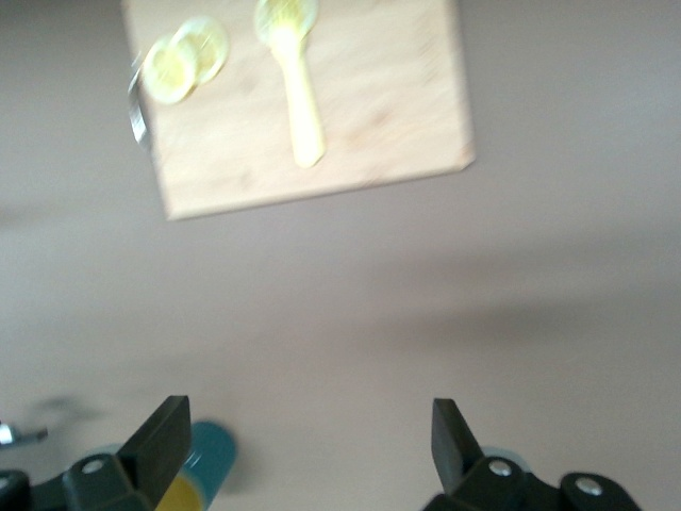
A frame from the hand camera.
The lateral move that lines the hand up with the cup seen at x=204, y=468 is 13.9 cm left.
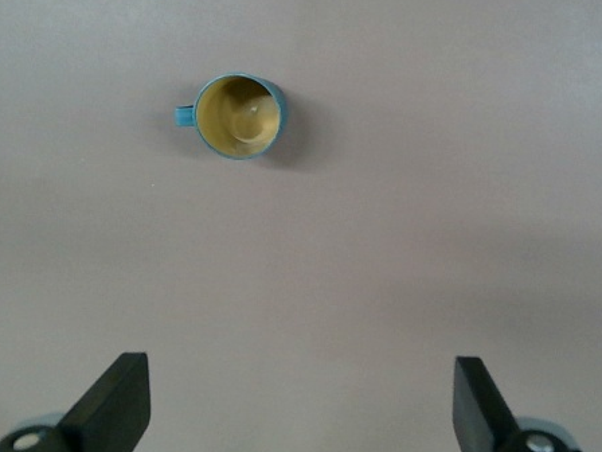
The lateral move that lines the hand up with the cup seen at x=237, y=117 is 10.0 cm left.
